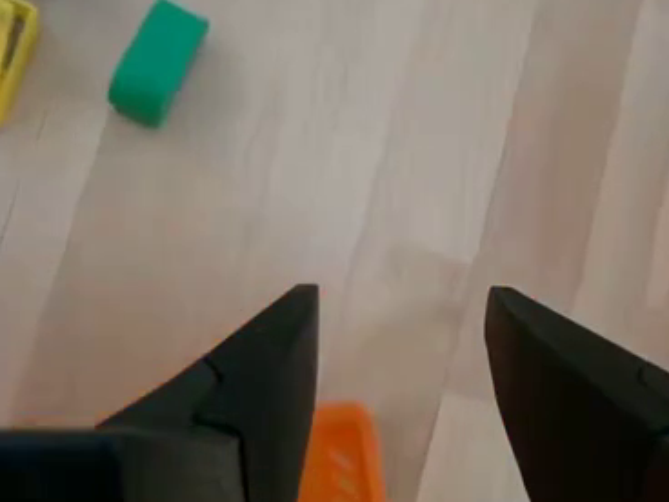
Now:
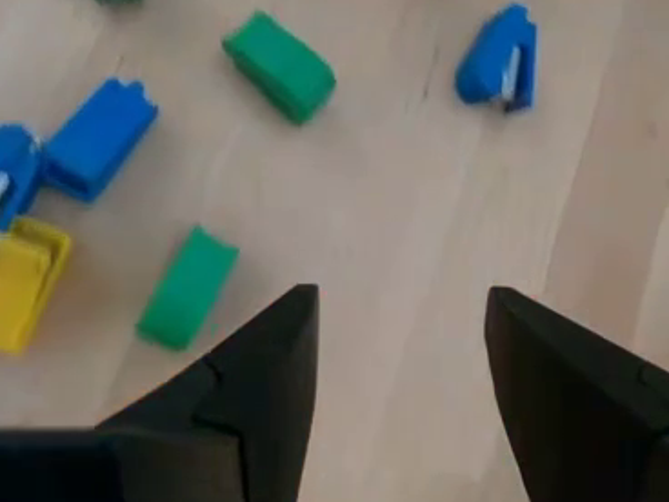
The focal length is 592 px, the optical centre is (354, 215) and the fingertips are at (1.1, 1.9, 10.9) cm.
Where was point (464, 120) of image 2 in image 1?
out of view
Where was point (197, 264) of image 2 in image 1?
[163, 32]
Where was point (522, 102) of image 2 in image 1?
out of view
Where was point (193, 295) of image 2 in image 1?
[163, 65]
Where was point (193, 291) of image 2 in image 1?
[162, 60]
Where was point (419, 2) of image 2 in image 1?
out of view
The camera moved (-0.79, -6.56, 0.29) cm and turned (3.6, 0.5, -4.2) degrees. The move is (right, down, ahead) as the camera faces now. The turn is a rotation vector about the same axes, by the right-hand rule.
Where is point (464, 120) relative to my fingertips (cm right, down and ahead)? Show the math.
Same point in image 1: out of view, so can't triangulate
Estimated depth ≈ 23.2 cm
Right of the camera = (x − centre x) × depth ÷ focal length = (464 − 354) × 23.2 ÷ 592 = 4.3 cm
Down from the camera = (y − centre y) × depth ÷ focal length = (120 − 215) × 23.2 ÷ 592 = -3.7 cm
Offset = (right, down, depth) − fingertips = (4.3, -3.7, 23.2) − (1.1, 1.9, 10.9) = (3.2, -5.6, 12.3) cm
Would the fingertips close on that exact spot? no
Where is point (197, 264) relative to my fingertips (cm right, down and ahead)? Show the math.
Same point in image 1: (163, 32)
Lens distortion: small
Without the rotation = (163, 32) rotated by (-3.6, -0.5, 4.2) degrees = (173, 58)
Shift in y = 58 − 264 = -206 px
Pixels from centre = 58 − 215 = -157 px
Depth = (focal length × move down − pixels from centre × move ahead) ÷ shift = (592 × (-6.56) − (-157) × 0.29) ÷ (-206) = (-3883.52 − (-45.53)) ÷ (-206) = -3837.99 ÷ (-206) = 18.6 cm
Right of the camera = (x − centre x) × depth ÷ focal length = (197 − 354) × 18.6 ÷ 592 = -4.9 cm
Down from the camera = (y − centre y) × depth ÷ focal length = (264 − 215) × 18.6 ÷ 592 = 1.5 cm
Offset = (right, down, depth) − fingertips = (-4.9, 1.5, 18.6) − (1.1, 1.9, 10.9) = (-6.0, -0.4, 7.7) cm
Would the fingertips close on that exact spot? no
